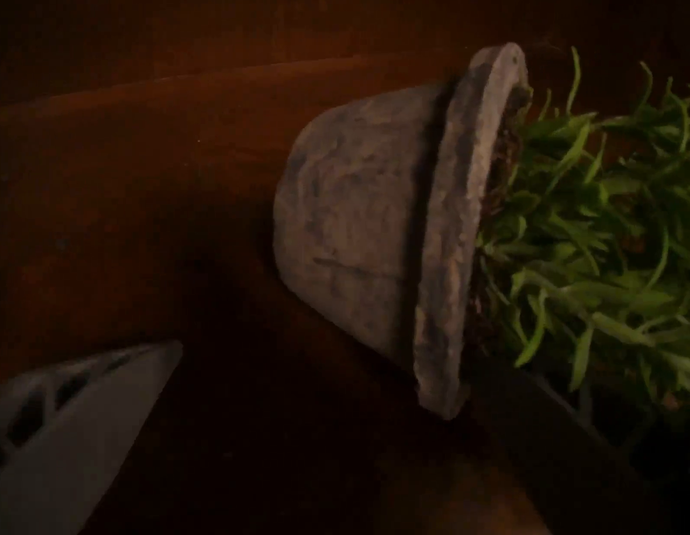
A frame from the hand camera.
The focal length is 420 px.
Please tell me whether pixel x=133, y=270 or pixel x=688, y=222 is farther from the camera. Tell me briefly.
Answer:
I'd go with pixel x=133, y=270.
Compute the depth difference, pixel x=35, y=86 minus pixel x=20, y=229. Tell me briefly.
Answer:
My estimate is 4.5 centimeters.
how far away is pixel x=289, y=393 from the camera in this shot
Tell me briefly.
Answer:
Maybe 13.2 centimeters.
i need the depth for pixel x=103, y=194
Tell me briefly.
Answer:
Roughly 16.7 centimeters.
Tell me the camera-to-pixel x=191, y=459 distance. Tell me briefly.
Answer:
I'd estimate 11.2 centimeters.
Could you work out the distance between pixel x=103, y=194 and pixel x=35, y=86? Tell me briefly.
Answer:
Roughly 9.1 centimeters.
